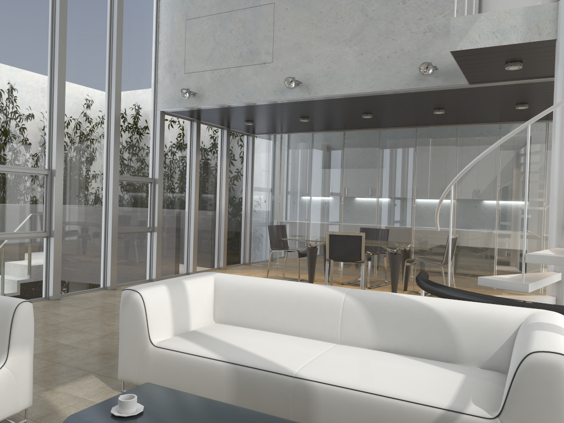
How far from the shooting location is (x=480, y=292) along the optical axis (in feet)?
25.1

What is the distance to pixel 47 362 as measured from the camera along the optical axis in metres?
3.78

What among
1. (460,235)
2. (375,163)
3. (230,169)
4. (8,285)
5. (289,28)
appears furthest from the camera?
(230,169)

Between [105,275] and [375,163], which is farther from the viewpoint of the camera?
[375,163]

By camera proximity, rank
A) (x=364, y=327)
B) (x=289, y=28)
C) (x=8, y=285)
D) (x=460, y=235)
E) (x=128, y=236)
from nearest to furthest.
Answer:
(x=364, y=327), (x=8, y=285), (x=289, y=28), (x=128, y=236), (x=460, y=235)

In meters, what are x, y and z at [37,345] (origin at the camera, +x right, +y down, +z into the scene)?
(-2.10, 1.15, 4.20)

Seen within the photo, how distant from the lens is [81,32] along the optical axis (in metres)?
6.44

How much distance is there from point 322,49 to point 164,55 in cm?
269

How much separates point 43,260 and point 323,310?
14.0ft

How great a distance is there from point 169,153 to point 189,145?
542mm

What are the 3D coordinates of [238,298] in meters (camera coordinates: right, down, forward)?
(-0.32, 0.64, 3.61)

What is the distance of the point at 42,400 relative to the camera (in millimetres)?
3070

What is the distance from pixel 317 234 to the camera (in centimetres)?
939

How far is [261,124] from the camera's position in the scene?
8769 millimetres

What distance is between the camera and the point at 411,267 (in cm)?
850

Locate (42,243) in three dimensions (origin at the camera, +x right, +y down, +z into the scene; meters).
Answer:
(-2.96, 0.40, 6.05)

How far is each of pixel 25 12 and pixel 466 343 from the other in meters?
5.90

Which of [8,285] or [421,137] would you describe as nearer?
[8,285]

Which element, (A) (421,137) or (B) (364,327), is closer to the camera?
(B) (364,327)

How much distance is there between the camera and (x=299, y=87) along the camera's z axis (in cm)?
649

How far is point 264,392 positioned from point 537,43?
3586 mm

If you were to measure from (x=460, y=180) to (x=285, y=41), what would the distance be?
12.4 ft

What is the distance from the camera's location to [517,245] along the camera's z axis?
25.4ft
